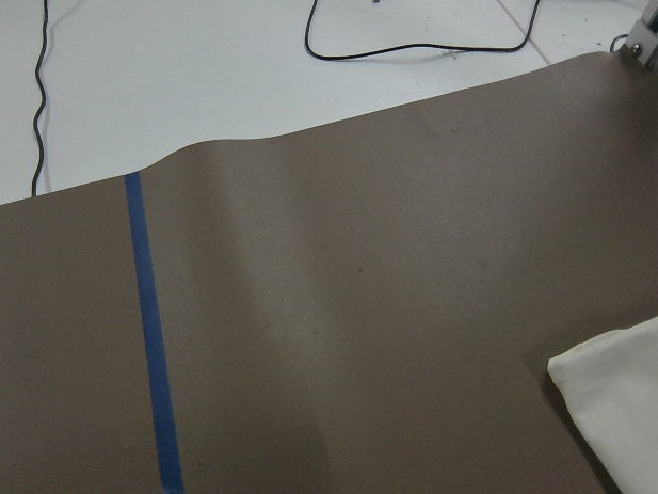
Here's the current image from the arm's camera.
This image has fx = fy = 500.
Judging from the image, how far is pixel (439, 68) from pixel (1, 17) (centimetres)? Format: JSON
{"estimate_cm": 53}
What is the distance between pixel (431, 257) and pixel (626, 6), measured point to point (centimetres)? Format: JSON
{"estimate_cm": 49}
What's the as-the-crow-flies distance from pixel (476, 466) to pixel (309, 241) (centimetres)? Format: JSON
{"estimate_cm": 15}
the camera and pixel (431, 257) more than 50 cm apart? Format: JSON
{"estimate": false}
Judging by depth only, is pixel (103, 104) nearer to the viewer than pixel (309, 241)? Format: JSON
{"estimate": false}
